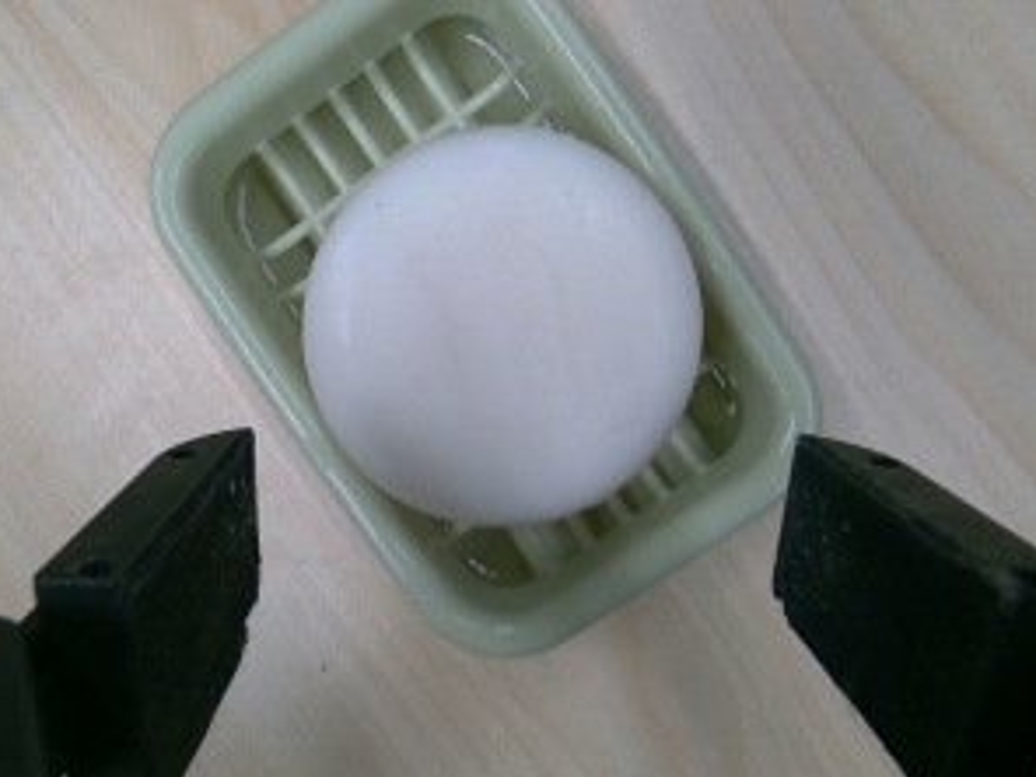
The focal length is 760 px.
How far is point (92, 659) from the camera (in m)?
0.066
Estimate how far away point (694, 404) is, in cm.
16.0
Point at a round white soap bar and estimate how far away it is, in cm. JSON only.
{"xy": [505, 323], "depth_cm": 11.8}
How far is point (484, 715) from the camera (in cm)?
18.0
